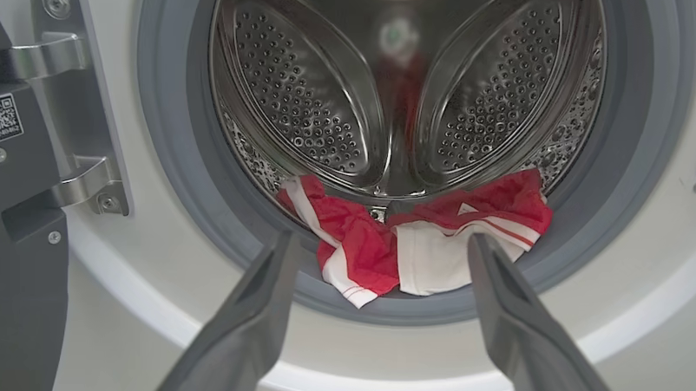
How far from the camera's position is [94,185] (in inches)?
10.32

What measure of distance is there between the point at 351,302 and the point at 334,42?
1.183 ft

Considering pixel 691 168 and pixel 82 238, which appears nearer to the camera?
pixel 691 168

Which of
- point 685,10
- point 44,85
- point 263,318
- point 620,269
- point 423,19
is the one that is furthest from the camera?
point 423,19

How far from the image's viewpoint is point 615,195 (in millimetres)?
258

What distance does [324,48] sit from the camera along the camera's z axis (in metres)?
0.552

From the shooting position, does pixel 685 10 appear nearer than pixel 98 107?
Yes

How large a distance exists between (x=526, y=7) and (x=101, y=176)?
0.485m

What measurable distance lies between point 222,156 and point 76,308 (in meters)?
0.152

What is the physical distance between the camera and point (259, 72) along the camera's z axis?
1.918 ft

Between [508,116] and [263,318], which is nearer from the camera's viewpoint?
[263,318]

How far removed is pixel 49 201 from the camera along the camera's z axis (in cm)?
23.9

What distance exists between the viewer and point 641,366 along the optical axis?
0.306 metres

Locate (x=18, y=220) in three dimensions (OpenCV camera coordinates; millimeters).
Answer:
(-165, 13, 223)

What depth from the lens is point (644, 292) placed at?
291mm

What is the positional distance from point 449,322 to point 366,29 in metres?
0.378

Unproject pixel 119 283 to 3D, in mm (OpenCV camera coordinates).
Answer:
(-157, 62, 304)

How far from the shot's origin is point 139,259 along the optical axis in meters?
0.307

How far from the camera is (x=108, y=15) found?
0.233 metres

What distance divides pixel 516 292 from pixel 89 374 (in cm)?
37.6

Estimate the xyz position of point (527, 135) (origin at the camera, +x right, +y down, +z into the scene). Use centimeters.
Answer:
(25.5, -8.4, 58.1)

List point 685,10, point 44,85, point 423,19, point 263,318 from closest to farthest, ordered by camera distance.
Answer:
1. point 263,318
2. point 685,10
3. point 44,85
4. point 423,19

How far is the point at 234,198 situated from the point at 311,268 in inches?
2.98
